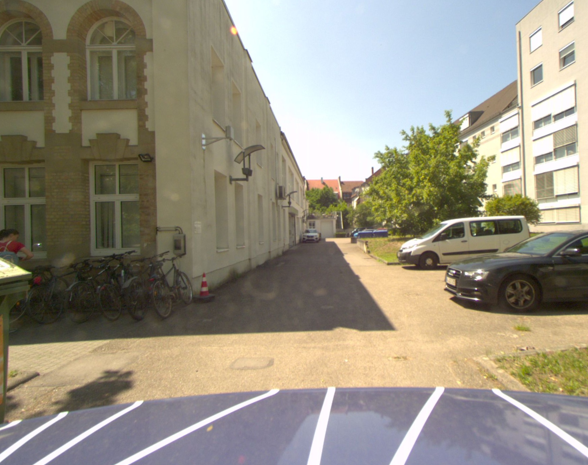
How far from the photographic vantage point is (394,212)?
21.9 metres

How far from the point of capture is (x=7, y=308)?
2.35 m

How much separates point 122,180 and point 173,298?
151 inches

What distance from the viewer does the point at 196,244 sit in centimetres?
789

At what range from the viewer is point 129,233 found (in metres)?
8.60

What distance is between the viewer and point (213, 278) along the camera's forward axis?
900 centimetres

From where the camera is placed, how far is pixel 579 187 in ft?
70.2

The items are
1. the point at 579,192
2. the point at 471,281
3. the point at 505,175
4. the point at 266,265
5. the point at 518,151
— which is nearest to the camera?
the point at 471,281

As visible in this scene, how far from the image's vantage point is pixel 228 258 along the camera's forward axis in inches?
409

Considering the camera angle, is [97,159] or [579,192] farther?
[579,192]

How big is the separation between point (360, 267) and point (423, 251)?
315cm

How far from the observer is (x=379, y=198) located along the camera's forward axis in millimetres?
22770

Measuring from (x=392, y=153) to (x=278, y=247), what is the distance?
33.4ft

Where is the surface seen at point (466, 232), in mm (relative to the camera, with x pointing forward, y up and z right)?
(11069, -5, 6377)

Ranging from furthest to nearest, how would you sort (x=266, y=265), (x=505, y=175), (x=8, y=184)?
(x=505, y=175), (x=266, y=265), (x=8, y=184)

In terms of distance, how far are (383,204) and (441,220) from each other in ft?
16.0

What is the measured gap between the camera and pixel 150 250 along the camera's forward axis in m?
7.79

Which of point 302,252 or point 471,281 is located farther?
point 302,252

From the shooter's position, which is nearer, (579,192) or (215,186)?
(215,186)

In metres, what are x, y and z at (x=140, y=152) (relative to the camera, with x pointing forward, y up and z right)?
(7.85, 1.83, -3.45)

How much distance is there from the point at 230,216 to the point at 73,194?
4.03 m

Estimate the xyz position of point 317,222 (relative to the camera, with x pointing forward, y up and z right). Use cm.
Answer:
(6341, 191, 508)

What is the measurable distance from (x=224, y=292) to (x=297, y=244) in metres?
25.7
